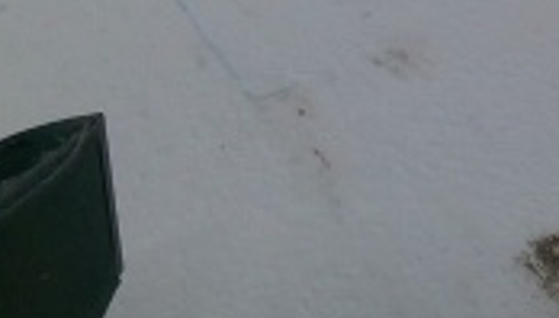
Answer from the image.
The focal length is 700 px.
For this image, determine the depth of the surface at [538, 120].

~18.2 centimeters

Give the depth of the surface at [146, 94] relative to the camera.

~18.8 centimeters

depth from camera for the surface at [97, 85]

~19.0 centimeters

Give me the depth of the surface at [364, 36].

~20.1 centimeters

